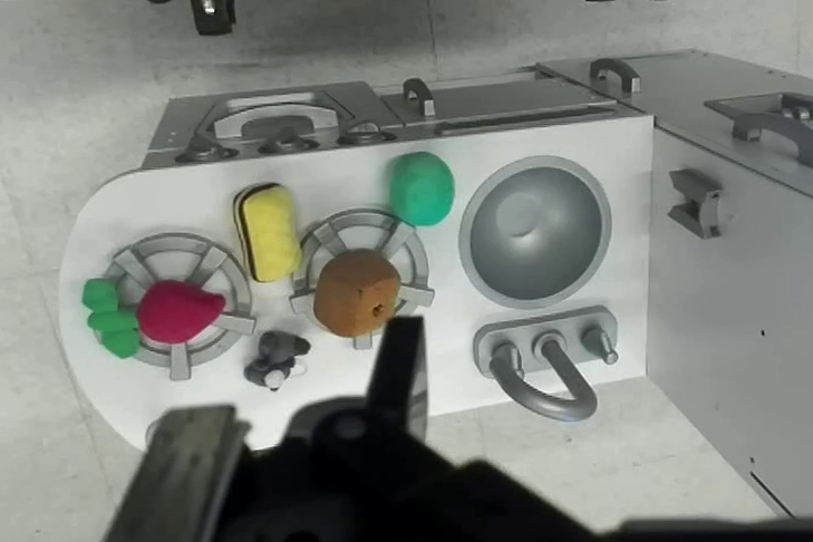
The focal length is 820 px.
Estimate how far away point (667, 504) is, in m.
1.62
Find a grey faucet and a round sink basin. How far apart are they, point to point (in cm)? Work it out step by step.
Grey faucet: pixel (553, 407), depth: about 79.9 cm
Round sink basin: pixel (536, 247), depth: about 86.1 cm
Offset in the image plane: about 15.9 cm
Depth offset = 86.1 - 79.9 = 6.2 cm
Total distance = sqrt(offset in the image plane^2 + depth offset^2) = sqrt(15.9^2 + 6.2^2) = 17.1 cm
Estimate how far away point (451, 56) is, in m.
1.21
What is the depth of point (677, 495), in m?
1.61
